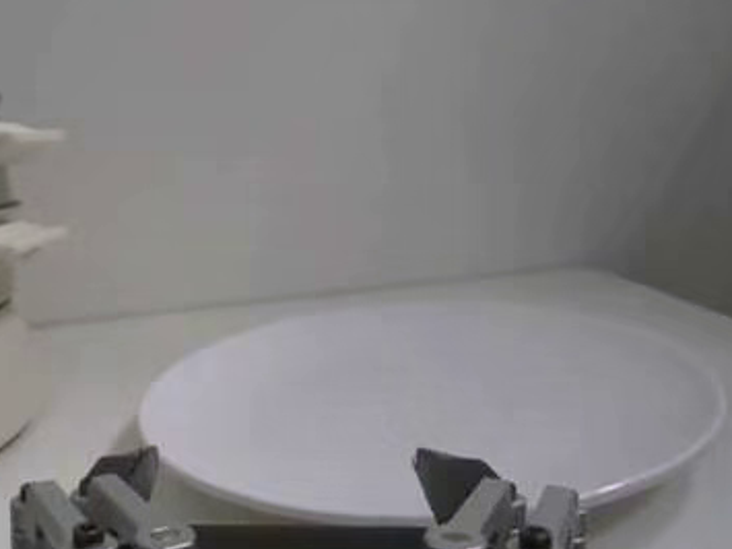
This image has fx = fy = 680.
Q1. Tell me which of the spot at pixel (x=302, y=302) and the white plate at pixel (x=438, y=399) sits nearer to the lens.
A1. white plate at pixel (x=438, y=399)

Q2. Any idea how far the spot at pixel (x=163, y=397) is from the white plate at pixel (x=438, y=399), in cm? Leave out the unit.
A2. 17.2

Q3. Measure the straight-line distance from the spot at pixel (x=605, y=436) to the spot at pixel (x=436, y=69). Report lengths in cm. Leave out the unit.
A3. 46.1

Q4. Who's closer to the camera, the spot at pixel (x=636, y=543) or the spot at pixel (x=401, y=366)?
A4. spot at pixel (x=636, y=543)

